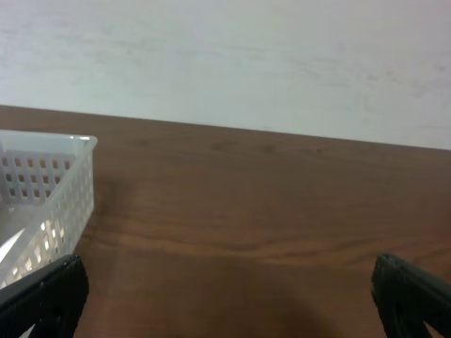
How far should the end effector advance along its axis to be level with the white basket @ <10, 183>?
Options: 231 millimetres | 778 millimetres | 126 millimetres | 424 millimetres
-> 231 millimetres
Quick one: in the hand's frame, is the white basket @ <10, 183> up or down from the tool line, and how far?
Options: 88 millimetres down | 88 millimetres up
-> 88 millimetres down
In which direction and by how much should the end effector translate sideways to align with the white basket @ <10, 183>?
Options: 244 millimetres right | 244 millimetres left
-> 244 millimetres left
